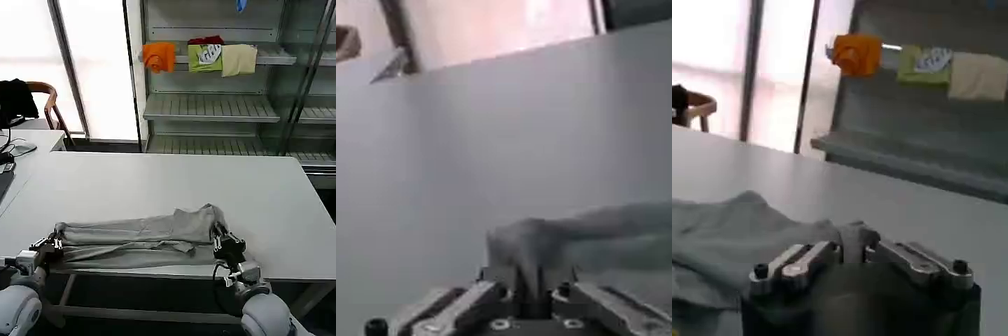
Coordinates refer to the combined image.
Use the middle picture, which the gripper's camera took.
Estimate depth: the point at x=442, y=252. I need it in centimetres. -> Its depth is about 29.7 centimetres.
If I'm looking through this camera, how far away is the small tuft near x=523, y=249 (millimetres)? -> Roughly 235 millimetres.
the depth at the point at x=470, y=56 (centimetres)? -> Around 182.6 centimetres.
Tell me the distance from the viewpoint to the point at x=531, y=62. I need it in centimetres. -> Maybe 59.6 centimetres.
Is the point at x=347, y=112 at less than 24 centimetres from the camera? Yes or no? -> No.
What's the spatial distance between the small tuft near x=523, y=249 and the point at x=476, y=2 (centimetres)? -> Estimated: 162.0 centimetres.
